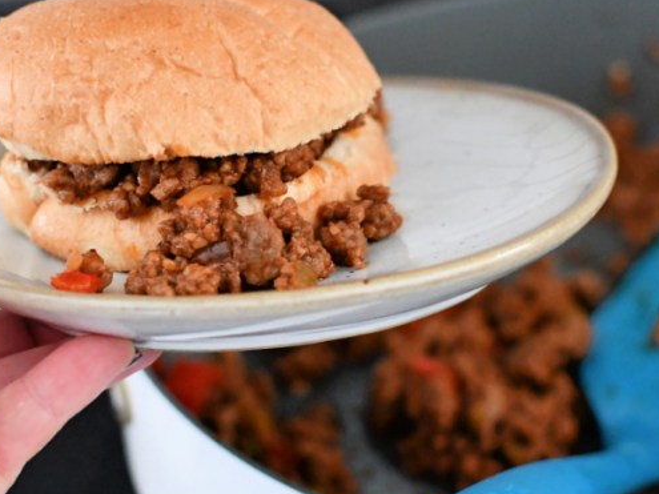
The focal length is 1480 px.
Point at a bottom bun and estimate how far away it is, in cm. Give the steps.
Location: (143, 231)
Endpoints: (11, 225), (393, 164)
Apparent size = sqrt((393 - 11)**2 + (225 - 164)**2) = 387 px
Actual size ~ 10.3 cm
Distance from the camera = focal length * actual size / apparent size = 1480 * 10.3 / 387 = 39.4 cm
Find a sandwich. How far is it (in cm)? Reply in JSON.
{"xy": [185, 133], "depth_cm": 36.6}
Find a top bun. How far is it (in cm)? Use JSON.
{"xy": [169, 72], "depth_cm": 36.8}
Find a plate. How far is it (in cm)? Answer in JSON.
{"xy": [433, 264], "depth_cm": 35.8}
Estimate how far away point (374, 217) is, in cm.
38.1
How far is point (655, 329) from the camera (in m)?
0.506
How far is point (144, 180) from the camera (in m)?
0.383
